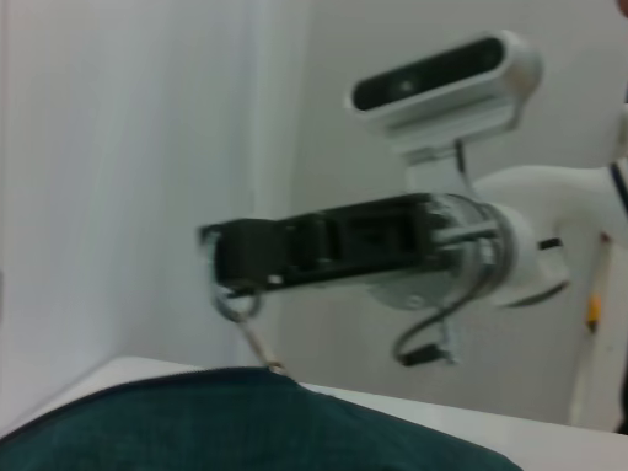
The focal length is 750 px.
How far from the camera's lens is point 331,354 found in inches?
58.62

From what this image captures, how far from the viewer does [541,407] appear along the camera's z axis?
1.49 m

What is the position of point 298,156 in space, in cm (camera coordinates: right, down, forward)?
(-3.1, -15.1, 143.9)

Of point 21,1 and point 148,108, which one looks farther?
point 148,108

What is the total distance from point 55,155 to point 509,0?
98.1 cm

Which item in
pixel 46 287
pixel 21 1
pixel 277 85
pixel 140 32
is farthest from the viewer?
pixel 277 85

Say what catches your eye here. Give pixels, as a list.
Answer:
- ring (240,308)
- fabric (237,467)

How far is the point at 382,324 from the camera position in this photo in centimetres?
146.2

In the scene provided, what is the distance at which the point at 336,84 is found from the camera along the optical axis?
1.40 meters

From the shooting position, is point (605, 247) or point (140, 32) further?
point (605, 247)

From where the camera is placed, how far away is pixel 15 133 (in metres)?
0.56

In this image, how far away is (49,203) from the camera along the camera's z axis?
0.63 meters

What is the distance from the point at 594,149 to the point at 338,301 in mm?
544

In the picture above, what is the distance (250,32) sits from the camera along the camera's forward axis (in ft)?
3.52

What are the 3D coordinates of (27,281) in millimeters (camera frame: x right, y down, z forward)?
(-238, 38, 616)

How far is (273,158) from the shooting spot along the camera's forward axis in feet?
4.28

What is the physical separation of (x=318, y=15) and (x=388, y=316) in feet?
1.91

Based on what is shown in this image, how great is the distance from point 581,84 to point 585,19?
111 mm
